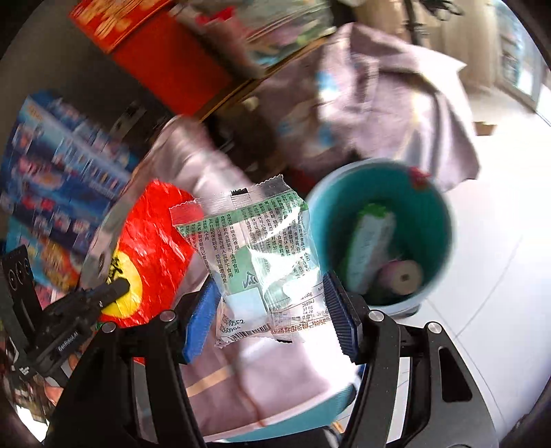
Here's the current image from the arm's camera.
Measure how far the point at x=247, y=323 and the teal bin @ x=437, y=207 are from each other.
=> approx. 28.9cm
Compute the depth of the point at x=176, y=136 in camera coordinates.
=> approx. 46.5cm
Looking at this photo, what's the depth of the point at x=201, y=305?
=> approx. 8.4cm
